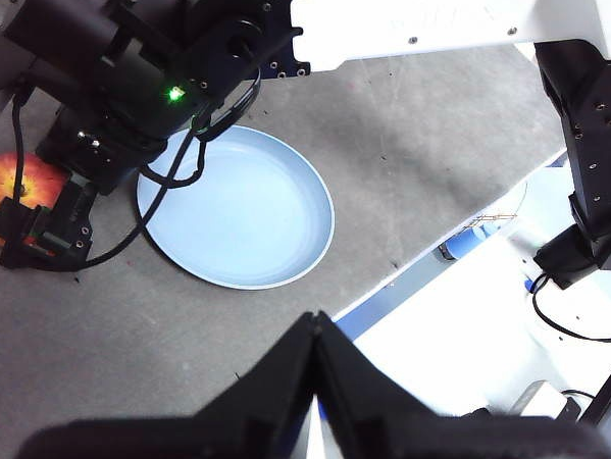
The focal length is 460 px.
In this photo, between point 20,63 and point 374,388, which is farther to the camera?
point 20,63

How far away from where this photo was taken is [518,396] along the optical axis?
0.479 meters

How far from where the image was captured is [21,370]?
346mm

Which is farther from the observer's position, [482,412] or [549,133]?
[549,133]

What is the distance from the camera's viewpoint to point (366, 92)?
666 millimetres

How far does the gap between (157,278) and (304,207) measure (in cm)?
17.5

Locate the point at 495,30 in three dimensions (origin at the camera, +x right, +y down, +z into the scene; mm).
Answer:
(121, -127, 296)

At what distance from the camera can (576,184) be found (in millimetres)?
429

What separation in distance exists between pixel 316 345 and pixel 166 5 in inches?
9.02

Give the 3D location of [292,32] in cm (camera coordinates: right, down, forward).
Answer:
(-0.8, -11.4, 27.0)

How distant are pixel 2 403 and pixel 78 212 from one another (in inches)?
5.71

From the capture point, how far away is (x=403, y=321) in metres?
0.483

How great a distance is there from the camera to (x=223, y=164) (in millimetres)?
504

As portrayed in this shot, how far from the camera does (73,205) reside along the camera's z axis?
35.0 cm

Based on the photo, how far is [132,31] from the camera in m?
0.265

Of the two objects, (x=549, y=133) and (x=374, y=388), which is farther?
(x=549, y=133)

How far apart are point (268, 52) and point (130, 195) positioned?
9.49 inches

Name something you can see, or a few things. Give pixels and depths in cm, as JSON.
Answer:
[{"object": "blue plate", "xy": [247, 213], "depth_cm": 48.2}, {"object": "apple", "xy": [8, 188], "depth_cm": 36.7}]
